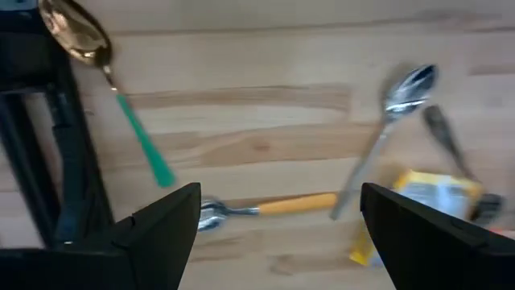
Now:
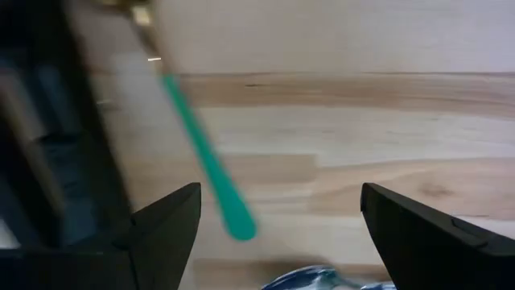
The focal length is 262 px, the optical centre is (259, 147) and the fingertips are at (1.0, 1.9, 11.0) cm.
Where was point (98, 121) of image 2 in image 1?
[84, 120]
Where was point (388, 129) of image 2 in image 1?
[229, 115]
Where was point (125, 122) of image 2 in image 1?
[97, 120]
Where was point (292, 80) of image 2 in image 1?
[180, 94]
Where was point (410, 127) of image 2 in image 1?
[239, 113]
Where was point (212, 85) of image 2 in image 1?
[142, 99]
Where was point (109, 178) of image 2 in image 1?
[88, 149]
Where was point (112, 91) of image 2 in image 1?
[91, 104]
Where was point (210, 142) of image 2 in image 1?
[143, 128]
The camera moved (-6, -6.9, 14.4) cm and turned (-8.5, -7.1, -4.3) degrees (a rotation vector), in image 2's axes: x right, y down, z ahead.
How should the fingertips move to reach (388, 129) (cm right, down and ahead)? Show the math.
In image 1: (229, 115)
Lens distortion: small
Without the rotation = (229, 115) rotated by (8.5, 7.1, 4.3) degrees = (265, 74)
Disparity in x = 265 − 388 = -123 px
Pixels from centre = 265 − 259 = 6 px
Depth = (focal length × move right − pixels from centre × move ahead) ÷ disparity = (262 × (-6) − 6 × 14.4) ÷ (-123) = (-1572 − 86.4) ÷ (-123) = -1658.4 ÷ (-123) = 13.5 cm
Right of the camera = (x − centre x) × depth ÷ focal length = (388 − 259) × 13.5 ÷ 262 = 6.6 cm
Down from the camera = (y − centre y) × depth ÷ focal length = (129 − 147) × 13.5 ÷ 262 = -0.9 cm
From the fingertips = (right, down, depth) − fingertips = (6.6, -0.9, 13.5) − (1.0, 1.9, 11.0) = (5.6, -2.8, 2.5) cm
Would the fingertips close on that exact spot? no
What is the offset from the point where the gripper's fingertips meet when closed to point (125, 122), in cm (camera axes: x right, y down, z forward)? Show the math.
In image 1: (97, 120)
Lens distortion: small
Without the rotation = (97, 120) rotated by (8.5, 7.1, 4.3) degrees = (139, 72)
Disparity in y = 72 − 122 = -50 px
Pixels from centre = 72 − 147 = -75 px
Depth = (focal length × move down − pixels from centre × move ahead) ÷ disparity = (262 × (-6.9) − (-75) × 14.4) ÷ (-50) = (-1807.8 − (-1080)) ÷ (-50) = -727.8 ÷ (-50) = 14.6 cm
Right of the camera = (x − centre x) × depth ÷ focal length = (125 − 259) × 14.6 ÷ 262 = -7.5 cm
Down from the camera = (y − centre y) × depth ÷ focal length = (122 − 147) × 14.6 ÷ 262 = -1.4 cm
From the fingertips = (right, down, depth) − fingertips = (-7.5, -1.4, 14.6) − (1.0, 1.9, 11.0) = (-8.5, -3.3, 3.6) cm
Would the fingertips close on that exact spot? no
